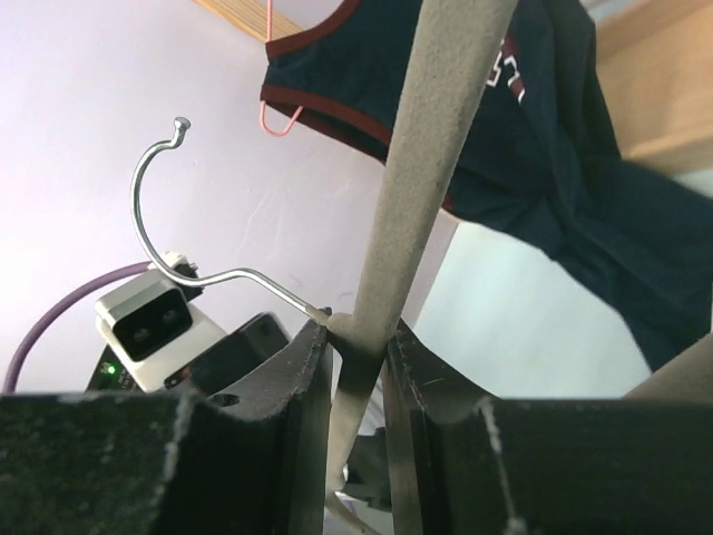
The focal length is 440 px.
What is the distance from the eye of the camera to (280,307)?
78.0 cm

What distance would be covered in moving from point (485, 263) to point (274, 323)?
48.7cm

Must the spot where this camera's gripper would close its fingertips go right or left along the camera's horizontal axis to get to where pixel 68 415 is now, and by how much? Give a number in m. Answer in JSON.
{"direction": "left", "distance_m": 0.022}

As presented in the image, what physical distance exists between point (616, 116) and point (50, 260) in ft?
2.66

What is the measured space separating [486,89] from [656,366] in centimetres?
34.8

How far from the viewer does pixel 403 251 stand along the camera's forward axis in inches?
3.81

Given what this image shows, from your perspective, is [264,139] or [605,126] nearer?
[605,126]

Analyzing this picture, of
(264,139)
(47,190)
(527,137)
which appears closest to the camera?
(527,137)

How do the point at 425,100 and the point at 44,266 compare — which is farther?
the point at 44,266

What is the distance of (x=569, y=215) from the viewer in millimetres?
415

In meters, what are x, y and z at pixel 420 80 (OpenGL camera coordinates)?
(0.010, 0.032, -0.074)

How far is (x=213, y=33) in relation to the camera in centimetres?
66.3

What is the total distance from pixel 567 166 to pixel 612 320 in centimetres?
17.3

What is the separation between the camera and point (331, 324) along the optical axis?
0.13 m

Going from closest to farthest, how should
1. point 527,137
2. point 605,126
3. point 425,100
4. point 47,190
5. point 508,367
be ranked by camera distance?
point 425,100 → point 605,126 → point 527,137 → point 508,367 → point 47,190

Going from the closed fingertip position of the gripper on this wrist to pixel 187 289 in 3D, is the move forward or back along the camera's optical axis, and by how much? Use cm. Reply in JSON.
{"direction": "forward", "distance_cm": 11.6}

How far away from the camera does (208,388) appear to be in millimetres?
246

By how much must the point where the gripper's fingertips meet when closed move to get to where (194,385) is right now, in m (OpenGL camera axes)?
(-0.094, -0.048, -0.097)

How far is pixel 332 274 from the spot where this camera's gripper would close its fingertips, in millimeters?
660

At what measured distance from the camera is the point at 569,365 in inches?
19.08

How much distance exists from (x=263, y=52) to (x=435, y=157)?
0.72 metres

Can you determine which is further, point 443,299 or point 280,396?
point 443,299

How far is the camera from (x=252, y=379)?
0.290ft

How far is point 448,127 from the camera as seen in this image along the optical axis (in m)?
0.08

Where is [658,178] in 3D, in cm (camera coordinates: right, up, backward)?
(29.1, 9.0, -42.1)

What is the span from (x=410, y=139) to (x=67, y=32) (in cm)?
72.6

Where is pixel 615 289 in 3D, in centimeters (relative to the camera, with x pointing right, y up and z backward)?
(26.5, -1.9, -45.1)
